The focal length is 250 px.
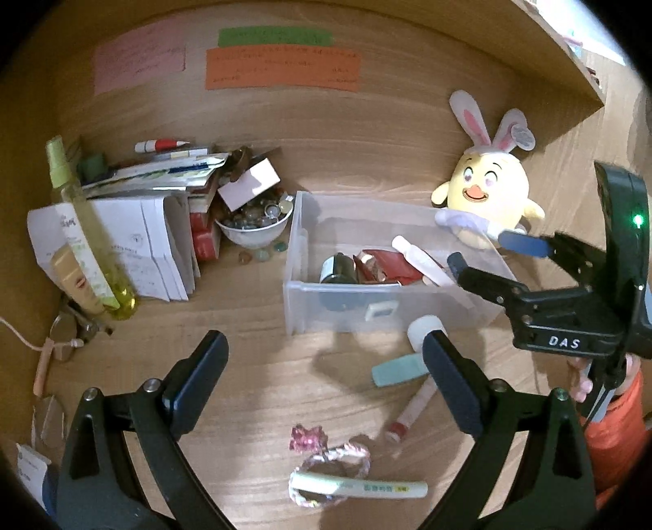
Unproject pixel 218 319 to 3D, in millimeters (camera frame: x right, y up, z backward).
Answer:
(-116, -60, -249)

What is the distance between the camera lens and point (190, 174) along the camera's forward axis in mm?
209

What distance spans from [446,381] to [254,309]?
0.732 feet

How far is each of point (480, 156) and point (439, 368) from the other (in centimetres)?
37.7

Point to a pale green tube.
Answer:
(363, 487)

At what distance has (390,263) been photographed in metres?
0.302

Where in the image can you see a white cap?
[424, 332]

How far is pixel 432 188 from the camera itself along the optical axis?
442mm

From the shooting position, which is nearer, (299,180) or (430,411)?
(430,411)

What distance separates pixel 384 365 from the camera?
21.7 centimetres

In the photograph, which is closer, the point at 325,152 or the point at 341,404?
the point at 341,404

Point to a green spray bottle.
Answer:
(81, 228)

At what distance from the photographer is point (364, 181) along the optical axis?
0.401 metres

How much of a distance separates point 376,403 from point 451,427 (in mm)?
81

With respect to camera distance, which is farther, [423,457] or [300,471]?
[423,457]

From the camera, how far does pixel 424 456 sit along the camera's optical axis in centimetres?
15.7

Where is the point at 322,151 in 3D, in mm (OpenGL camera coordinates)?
(-5, 167, -350)

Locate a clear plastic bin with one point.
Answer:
[310, 301]

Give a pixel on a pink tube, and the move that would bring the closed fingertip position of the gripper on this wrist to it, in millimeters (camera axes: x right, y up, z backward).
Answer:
[412,412], offset (75, -93, -49)

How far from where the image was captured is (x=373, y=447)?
166 mm

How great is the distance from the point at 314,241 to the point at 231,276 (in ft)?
0.422

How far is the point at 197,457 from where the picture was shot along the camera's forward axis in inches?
5.48

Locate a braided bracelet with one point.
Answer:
(326, 469)
